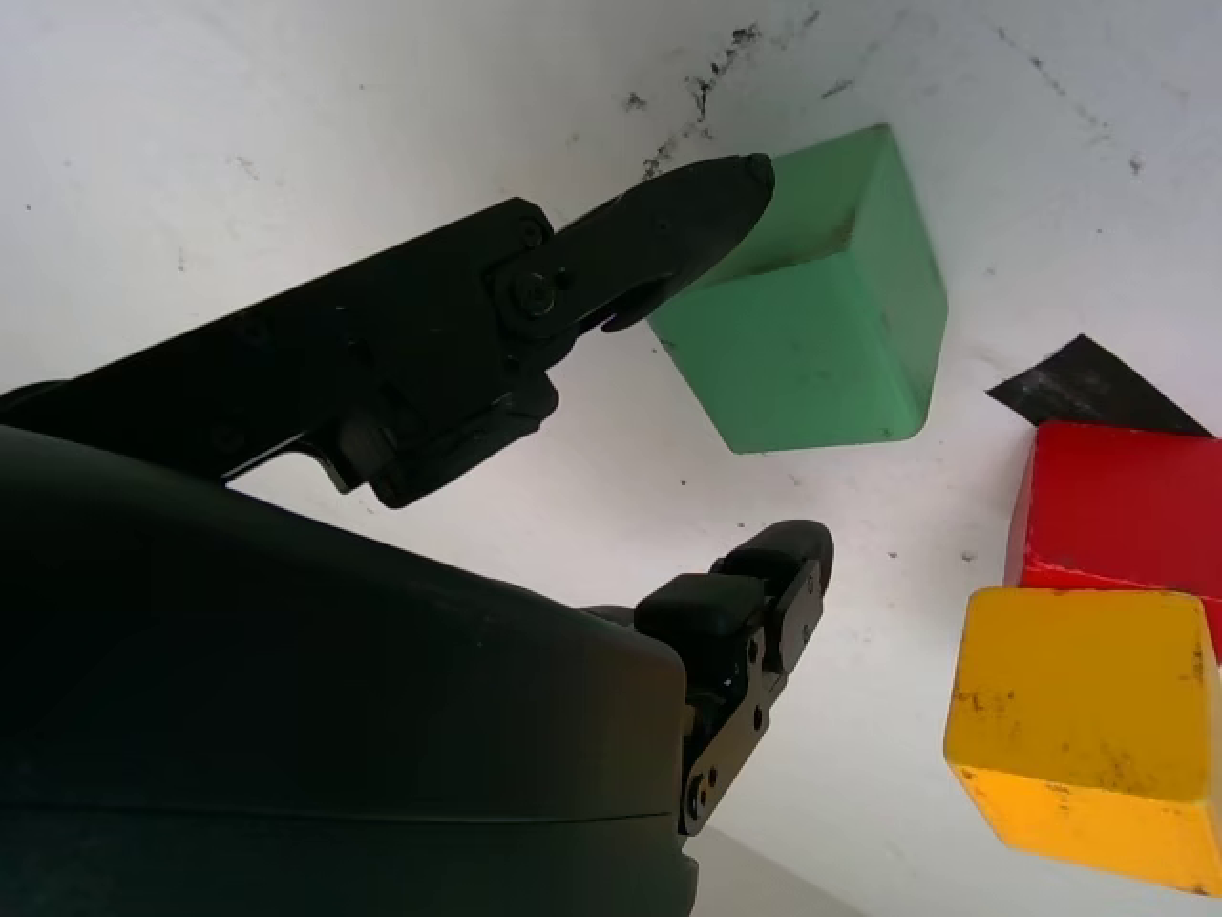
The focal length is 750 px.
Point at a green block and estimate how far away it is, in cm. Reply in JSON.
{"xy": [804, 342], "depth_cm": 15.0}
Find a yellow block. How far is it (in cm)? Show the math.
Pixel: (1083, 726)
Edge pixels: (1082, 862), (1089, 593)
Apparent size = √((1089 - 1082)² + (862 - 593)²) = 269 px
True size ≈ 6.0 cm
Depth = focal length · true size / apparent size = 750 · 6.0 / 269 = 16.7 cm
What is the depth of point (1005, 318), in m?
0.183
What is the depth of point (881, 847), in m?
0.561
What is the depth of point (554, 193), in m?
0.208
